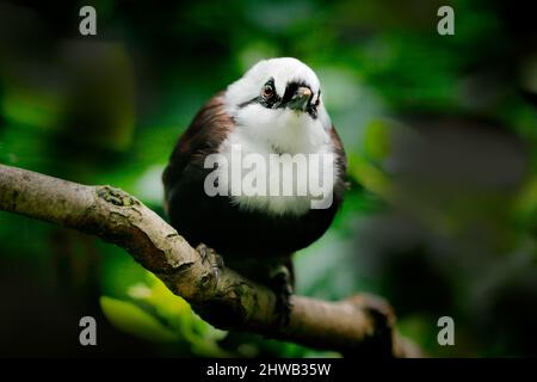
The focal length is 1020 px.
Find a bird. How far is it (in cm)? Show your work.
Pixel: (260, 131)
Edges: (239, 272), (277, 57)
Size in pixels = √((277 - 239)² + (272 - 57)²) = 218 px
True size ≈ 12.0 cm
Depth = focal length × true size / size in pixels = 1020 × 12.0 / 218 = 56.1 cm
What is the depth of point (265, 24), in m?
0.699
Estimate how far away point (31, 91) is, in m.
0.611
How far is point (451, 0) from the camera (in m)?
0.681
